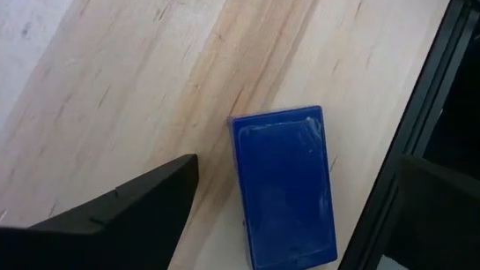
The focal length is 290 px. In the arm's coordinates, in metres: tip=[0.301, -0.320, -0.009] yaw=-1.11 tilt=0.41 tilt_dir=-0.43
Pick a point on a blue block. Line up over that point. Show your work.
Blue block: pixel (282, 184)
Going straight down, the gripper lands at: (300, 164)
Offset right in the image ≈ -0.011 m
Offset up in the image ≈ -0.002 m
Image right, in the arm's axes = (cos(yaw), sin(yaw)) = (cos(-1.11), sin(-1.11)) = (0.445, -0.896)
Image up, in the arm's axes = (-sin(yaw), cos(yaw)) = (0.896, 0.445)
Move = offset right * image right + offset up * image up = -0.011 * (0.445, -0.896) + (-0.002) * (0.896, 0.445) = (-0.007, 0.009) m
New position = tip + move = (0.301, -0.320) + (-0.007, 0.009) = (0.294, -0.311) m
Length of the move = sqrt((-0.007)^2 + 0.009^2) = 0.011 m
Lined up before the move (within 0.02 m)? 0.011 < 0.02, so yes
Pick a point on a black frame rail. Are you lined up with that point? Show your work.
Black frame rail: pixel (421, 121)
Going straight down, the gripper lands at: (300, 164)
Offset right in the image ≈ 0.064 m
Offset up in the image ≈ 0.013 m
Image right, in the arm's axes = (cos(yaw), sin(yaw)) = (cos(-1.11), sin(-1.11)) = (0.445, -0.896)
Image up, in the arm's axes = (-sin(yaw), cos(yaw)) = (0.896, 0.445)
Move = offset right * image right + offset up * image up = 0.064 * (0.445, -0.896) + 0.013 * (0.896, 0.445) = (0.040, -0.052) m
New position = tip + move = (0.301, -0.320) + (0.040, -0.052) = (0.341, -0.372) m
Length of the move = sqrt(0.040^2 + (-0.052)^2) = 0.066 m
Lined up (within 0.02 m)? 0.066 >= 0.02, so no
